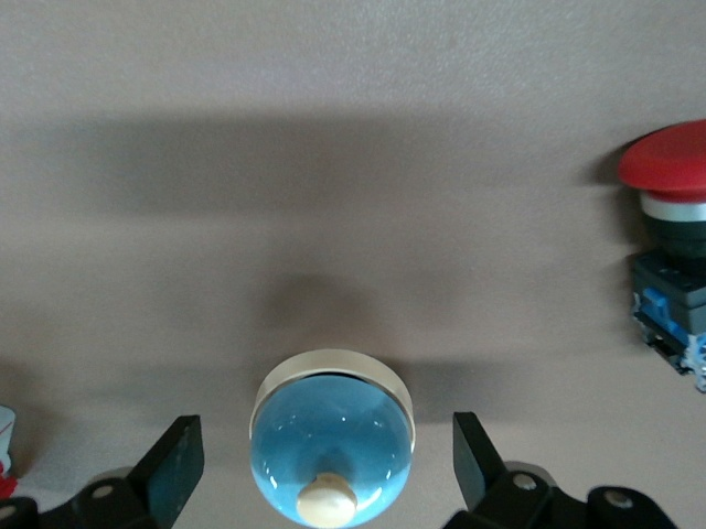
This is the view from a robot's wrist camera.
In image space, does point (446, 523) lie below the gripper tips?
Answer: yes
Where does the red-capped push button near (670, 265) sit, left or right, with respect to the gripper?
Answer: right
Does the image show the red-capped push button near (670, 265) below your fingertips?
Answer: no
